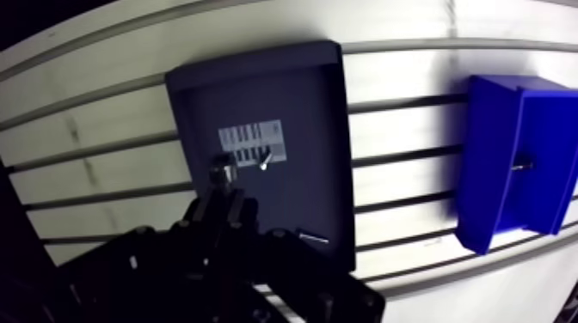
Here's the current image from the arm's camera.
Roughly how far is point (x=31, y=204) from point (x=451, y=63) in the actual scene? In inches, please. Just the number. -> 18.3
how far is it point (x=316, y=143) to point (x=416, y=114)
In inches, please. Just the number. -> 3.6
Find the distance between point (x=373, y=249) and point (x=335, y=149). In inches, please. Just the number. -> 5.1
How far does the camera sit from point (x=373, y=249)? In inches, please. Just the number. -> 13.1
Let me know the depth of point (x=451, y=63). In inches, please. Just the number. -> 9.7
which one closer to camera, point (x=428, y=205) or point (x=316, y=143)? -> point (x=316, y=143)
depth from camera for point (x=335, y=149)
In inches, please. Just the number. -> 10.7
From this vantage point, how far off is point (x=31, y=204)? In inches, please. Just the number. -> 11.9
